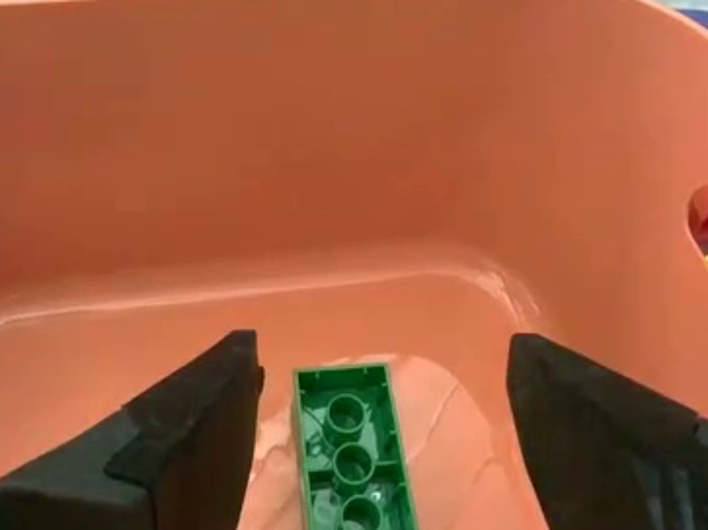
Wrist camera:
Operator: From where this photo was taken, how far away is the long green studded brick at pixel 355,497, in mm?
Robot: 188 mm
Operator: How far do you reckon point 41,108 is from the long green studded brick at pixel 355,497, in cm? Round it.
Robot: 15 cm
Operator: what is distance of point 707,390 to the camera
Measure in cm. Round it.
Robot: 19 cm
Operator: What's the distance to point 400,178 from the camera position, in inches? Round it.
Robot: 9 in
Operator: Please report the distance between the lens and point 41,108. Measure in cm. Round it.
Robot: 18 cm
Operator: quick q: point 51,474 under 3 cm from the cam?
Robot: nope
